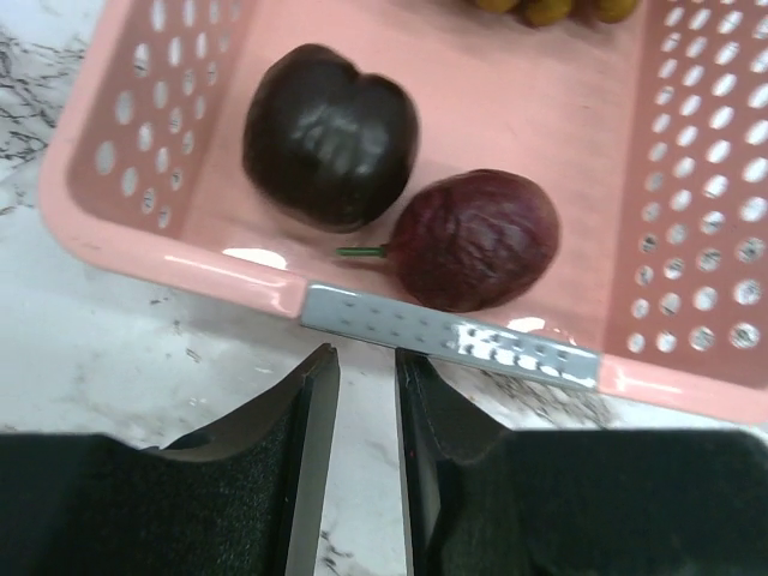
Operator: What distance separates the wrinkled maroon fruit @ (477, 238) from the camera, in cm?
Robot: 15 centimeters
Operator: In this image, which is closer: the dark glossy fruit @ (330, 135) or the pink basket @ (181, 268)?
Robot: The pink basket
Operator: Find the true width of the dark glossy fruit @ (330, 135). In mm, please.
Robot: 59 millimeters
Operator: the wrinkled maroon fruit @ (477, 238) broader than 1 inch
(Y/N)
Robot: Y
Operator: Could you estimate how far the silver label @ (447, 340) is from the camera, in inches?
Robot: 4 inches
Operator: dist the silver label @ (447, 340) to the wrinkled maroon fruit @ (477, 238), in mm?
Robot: 53 millimeters
